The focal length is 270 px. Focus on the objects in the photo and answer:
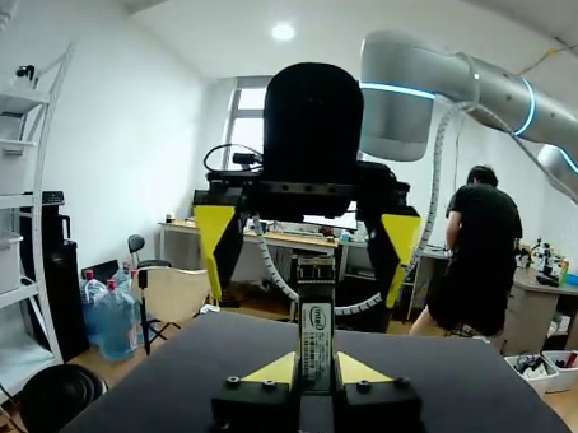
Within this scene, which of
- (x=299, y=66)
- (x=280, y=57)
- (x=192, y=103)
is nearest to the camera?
(x=299, y=66)

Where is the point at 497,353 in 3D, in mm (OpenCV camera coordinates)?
(461, 290, 402)

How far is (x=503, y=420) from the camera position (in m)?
0.202

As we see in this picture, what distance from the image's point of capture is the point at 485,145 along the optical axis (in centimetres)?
251.2

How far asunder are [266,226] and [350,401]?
2.698 meters

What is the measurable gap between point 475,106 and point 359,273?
2.456m

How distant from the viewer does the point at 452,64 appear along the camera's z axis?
0.765 ft

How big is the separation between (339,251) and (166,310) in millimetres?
1625

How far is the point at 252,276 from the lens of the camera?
304.7cm

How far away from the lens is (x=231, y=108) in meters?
3.279

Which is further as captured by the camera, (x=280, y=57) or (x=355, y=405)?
(x=280, y=57)

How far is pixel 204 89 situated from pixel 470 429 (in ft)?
12.140

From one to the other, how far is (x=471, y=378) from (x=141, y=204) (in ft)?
9.017

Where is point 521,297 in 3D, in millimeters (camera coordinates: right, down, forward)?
(1496, 468, 1187)

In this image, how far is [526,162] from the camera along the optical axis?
234.7cm

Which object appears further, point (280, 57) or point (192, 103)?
point (192, 103)

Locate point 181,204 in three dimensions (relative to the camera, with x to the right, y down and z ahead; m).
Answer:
(-1.286, -0.173, 3.032)

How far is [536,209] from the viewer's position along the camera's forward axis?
7.588ft

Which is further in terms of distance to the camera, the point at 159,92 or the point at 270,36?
the point at 159,92

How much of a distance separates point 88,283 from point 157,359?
5.199ft

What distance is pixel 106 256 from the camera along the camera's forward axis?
1929mm

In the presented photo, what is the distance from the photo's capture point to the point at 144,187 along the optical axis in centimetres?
238.2

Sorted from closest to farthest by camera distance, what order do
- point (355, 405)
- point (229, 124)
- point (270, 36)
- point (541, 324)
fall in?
point (355, 405), point (541, 324), point (270, 36), point (229, 124)
